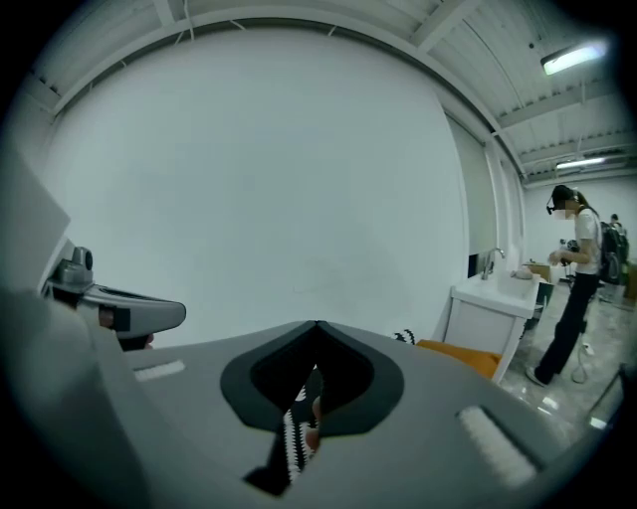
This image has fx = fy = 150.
Seen from the camera, the spot at pixel 336,280 lies at a depth of 57.1 cm.
The estimated depth of the white wall at 280,180 from the camera is 50.6 cm.
The z-distance from the camera to the spot at pixel 353,198 is 57.4 cm.
Measured from the camera, the spot at pixel 308,115 is 51.3 cm away.
